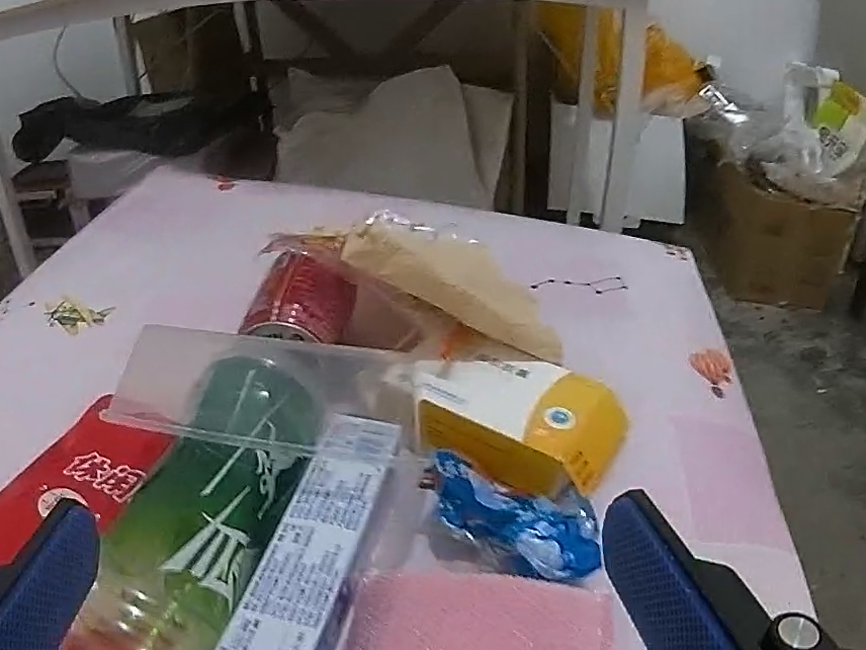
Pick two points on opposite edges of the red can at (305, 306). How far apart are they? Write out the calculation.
Actual span ~ 5.8 cm
Endpoints: (260, 288), (346, 324)
Span in the image = sqrt((346 - 260)**2 + (324 - 288)**2) = 93 px
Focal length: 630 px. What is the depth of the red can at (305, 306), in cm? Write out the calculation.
Depth = focal length * actual span / span in the image = 630 * 5.8 / 93 = 39.3 cm
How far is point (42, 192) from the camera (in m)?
1.56
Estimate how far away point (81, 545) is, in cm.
10.0
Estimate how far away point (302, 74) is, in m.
1.37
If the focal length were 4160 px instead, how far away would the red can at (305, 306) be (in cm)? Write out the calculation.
Depth = focal length * actual span / span in the image = 4160 * 5.8 / 93 = 259.4 cm
